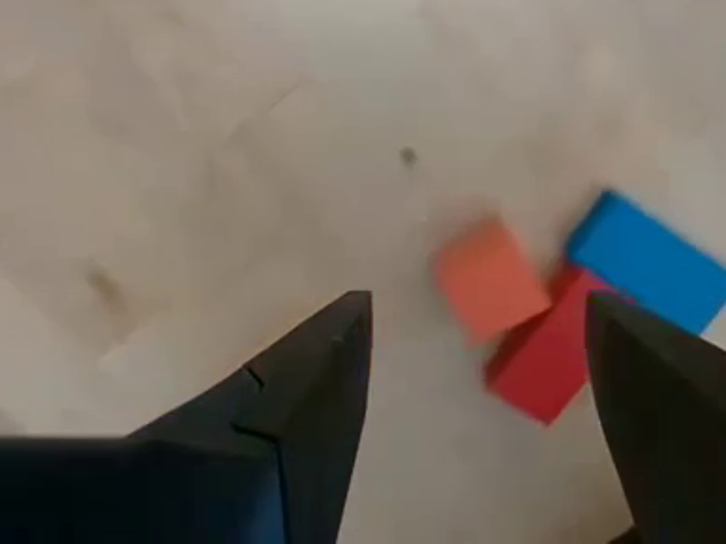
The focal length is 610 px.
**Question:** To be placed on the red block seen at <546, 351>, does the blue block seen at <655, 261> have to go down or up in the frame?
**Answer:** down

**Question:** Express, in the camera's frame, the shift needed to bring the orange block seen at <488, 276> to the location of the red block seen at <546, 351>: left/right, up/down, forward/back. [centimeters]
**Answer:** right by 2.5 / down by 3.1 / forward by 2.3

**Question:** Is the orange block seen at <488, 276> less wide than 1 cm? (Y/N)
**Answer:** N

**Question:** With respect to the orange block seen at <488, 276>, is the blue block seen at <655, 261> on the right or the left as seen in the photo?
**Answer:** right

